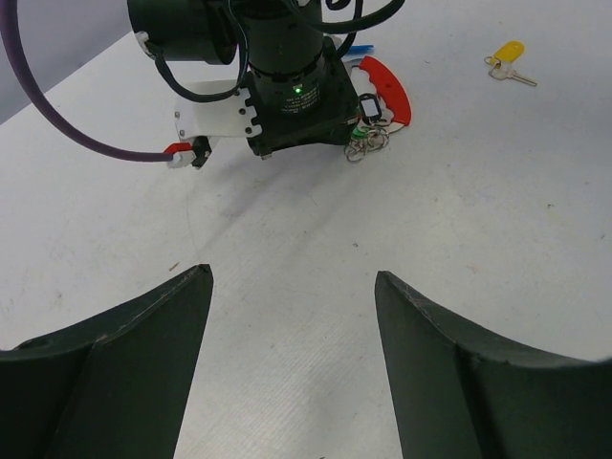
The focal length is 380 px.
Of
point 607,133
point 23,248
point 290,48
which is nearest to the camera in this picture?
point 290,48

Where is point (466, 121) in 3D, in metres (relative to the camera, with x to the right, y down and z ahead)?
(0.179, -0.123, 0.411)

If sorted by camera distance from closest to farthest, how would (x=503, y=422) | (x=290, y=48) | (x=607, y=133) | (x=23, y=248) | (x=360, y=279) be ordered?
(x=503, y=422) → (x=290, y=48) → (x=360, y=279) → (x=607, y=133) → (x=23, y=248)

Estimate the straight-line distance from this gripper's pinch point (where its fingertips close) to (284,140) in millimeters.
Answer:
191

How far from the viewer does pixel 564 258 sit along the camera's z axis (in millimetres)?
335

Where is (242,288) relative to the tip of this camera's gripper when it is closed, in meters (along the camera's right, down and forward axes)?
(-0.055, 0.036, 0.215)

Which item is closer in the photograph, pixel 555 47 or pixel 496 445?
pixel 496 445

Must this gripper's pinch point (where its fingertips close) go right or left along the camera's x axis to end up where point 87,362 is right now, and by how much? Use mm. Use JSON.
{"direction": "left", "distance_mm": 34}

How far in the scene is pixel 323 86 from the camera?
0.981ft

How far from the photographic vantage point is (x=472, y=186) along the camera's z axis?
1.238 ft

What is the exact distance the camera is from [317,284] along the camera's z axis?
1.169 feet

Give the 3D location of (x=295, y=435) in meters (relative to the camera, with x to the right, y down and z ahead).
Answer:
(-0.007, 0.165, 0.305)

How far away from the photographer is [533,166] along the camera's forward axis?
1.238ft

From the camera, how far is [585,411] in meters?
0.04

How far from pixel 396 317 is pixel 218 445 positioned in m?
0.27

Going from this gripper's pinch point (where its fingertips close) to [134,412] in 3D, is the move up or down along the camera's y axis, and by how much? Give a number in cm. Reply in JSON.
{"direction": "down", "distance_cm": 2.4}

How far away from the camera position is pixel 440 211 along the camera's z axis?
371 millimetres

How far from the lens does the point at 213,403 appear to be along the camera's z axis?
1.061ft

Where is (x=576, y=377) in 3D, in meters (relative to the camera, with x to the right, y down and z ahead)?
(0.030, 0.016, 0.041)

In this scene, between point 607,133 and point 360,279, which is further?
point 607,133

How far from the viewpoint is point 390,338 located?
121 mm

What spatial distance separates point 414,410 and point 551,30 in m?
0.54

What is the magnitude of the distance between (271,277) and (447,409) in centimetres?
29.8

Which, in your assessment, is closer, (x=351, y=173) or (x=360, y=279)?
(x=360, y=279)

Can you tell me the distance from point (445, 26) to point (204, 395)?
0.51 m

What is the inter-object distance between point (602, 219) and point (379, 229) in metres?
0.21

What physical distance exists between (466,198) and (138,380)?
356mm
